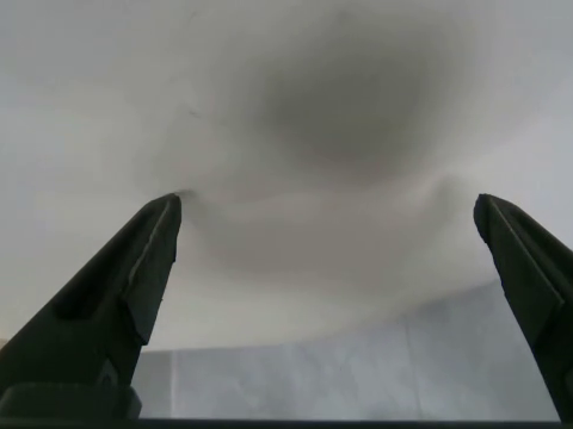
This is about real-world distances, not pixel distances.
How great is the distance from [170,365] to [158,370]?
3.1 cm

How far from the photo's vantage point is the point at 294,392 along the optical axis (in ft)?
2.580

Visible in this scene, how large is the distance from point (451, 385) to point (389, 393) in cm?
10.9

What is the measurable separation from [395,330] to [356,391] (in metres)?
0.135

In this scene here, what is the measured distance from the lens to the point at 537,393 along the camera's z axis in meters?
0.570

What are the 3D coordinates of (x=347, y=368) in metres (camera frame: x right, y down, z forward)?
(0.117, 0.293, 0.739)

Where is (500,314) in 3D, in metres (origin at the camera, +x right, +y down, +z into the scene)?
(0.350, 0.163, 0.626)

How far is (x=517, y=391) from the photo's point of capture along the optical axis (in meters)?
0.584

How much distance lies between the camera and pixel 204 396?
35.55 inches

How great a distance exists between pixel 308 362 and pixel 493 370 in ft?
1.113

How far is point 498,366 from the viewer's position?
607 mm

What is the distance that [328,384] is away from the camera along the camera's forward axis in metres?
0.752

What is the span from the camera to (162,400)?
87.6cm

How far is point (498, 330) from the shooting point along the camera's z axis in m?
0.620

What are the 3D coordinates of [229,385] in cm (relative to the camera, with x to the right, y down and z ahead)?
(-12.5, 37.9, 87.3)

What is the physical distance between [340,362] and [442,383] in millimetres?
188

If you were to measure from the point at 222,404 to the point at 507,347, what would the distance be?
595 mm

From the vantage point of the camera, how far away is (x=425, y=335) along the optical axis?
67.9cm
